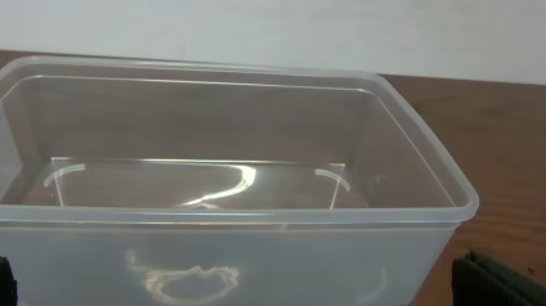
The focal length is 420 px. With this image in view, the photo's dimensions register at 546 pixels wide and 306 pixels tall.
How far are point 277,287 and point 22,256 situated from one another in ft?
0.485

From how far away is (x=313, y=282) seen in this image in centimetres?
27.0

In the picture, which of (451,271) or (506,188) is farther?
(506,188)

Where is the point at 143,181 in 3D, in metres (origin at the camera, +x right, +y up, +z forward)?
(-0.118, -0.026, 0.376)

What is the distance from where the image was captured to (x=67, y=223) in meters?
0.204

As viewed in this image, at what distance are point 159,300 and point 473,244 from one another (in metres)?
0.257

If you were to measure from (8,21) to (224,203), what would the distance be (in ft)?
1.358

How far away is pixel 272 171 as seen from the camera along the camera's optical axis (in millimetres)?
411

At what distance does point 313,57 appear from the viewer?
609mm

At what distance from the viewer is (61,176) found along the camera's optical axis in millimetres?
368

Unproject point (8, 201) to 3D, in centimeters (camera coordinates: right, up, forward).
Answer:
(-20.5, -3.8, 31.5)

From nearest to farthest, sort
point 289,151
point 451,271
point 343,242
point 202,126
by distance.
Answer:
point 451,271
point 343,242
point 202,126
point 289,151

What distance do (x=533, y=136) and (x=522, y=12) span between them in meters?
0.198

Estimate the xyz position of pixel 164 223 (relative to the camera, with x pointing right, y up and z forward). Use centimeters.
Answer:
(-5.5, -3.5, 21.2)

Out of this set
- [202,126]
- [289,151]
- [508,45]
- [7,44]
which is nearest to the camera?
[202,126]

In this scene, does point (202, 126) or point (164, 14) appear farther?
point (164, 14)

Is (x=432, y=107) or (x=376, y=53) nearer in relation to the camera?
(x=432, y=107)

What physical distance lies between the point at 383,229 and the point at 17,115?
0.290 meters

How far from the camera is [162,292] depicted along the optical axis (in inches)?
10.16

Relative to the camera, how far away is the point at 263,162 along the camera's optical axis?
1.383ft

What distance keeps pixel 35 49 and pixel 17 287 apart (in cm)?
57.0

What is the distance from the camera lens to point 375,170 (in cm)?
37.1

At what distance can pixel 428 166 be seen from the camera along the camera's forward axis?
28.6 centimetres
